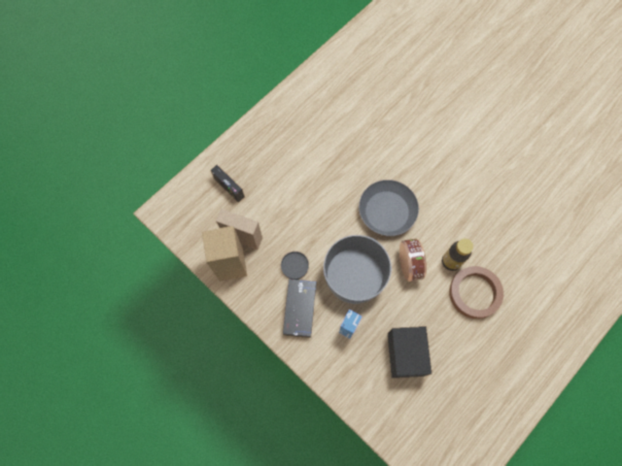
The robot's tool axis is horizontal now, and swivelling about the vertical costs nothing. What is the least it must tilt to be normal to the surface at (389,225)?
89 deg.
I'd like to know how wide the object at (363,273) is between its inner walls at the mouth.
128 mm.
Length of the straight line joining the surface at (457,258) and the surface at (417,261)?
79 mm.
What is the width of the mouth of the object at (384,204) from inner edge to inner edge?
125 mm.
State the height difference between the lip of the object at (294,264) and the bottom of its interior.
8 mm.
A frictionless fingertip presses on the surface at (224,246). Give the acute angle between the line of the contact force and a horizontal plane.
90 deg.
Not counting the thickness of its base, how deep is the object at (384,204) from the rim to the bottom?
27 mm.
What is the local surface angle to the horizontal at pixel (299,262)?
1 deg.
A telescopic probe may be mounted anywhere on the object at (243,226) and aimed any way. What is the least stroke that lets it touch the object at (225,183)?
56 mm.
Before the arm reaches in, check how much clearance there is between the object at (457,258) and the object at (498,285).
7 mm.
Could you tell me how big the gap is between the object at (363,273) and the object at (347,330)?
21 mm.
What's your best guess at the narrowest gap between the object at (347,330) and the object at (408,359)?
60 mm.
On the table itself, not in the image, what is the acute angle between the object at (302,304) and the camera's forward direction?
5 deg.
